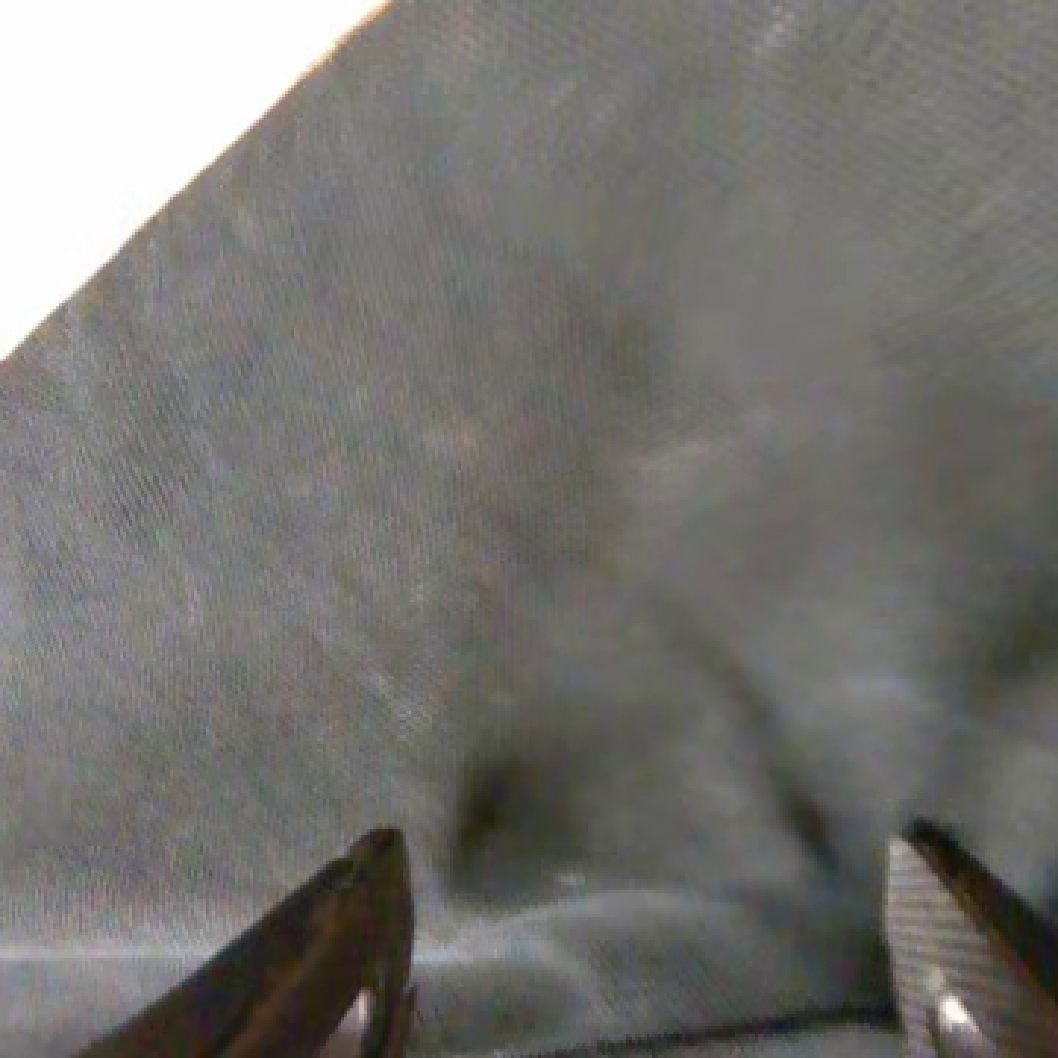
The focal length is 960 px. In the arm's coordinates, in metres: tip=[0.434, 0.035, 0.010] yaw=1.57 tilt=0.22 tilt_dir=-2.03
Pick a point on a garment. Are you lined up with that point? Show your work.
Garment: at (677, 471)
Going straight down, the gripper lands at: (700, 785)
Error right in the picture ≈ -0.003 m
Error up in the picture ≈ 0.037 m
Picture right, in the arm's axes = (cos(yaw), sin(yaw)) = (cos(1.57), sin(1.57)) = (0.001, 1.000)
Picture up, in the arm's axes = (-sin(yaw), cos(yaw)) = (-1.000, 0.001)
Move = error right × picture right + error up × picture up = -0.003 × (0.001, 1.000) + 0.037 × (-1.000, 0.001) = (-0.037, -0.003) m
New position = tip + move = (0.434, 0.035) + (-0.037, -0.003) = (0.397, 0.032) m
Length of the move = √((-0.037)² + (-0.003)²) = 0.037 m
Lined up (within 0.02 m)? 0.037 ≥ 0.02, so no
